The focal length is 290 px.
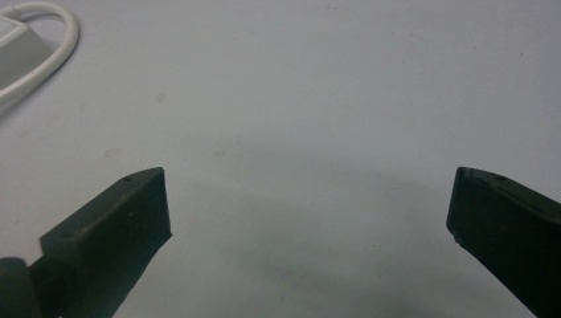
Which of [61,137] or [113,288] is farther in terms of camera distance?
[61,137]

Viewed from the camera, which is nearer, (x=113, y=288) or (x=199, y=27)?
(x=113, y=288)

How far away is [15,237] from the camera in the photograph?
0.133 meters

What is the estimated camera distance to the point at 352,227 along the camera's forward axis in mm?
128

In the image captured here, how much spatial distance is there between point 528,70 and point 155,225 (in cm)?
21.8

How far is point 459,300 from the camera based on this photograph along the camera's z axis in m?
0.111

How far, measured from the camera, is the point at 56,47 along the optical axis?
0.677ft

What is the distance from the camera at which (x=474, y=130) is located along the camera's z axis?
15.1 cm

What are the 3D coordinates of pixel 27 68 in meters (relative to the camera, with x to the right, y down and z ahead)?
(-0.164, -0.058, 0.186)

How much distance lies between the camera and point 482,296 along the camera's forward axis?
11.1 cm

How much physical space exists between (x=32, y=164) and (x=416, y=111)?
21.1cm

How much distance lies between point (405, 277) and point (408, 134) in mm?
73

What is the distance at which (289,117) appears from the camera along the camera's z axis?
161 millimetres

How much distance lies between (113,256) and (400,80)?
0.168 meters

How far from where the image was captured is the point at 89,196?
14.2 cm

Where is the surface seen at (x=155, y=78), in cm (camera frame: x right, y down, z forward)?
(-8.0, -5.1, 18.3)
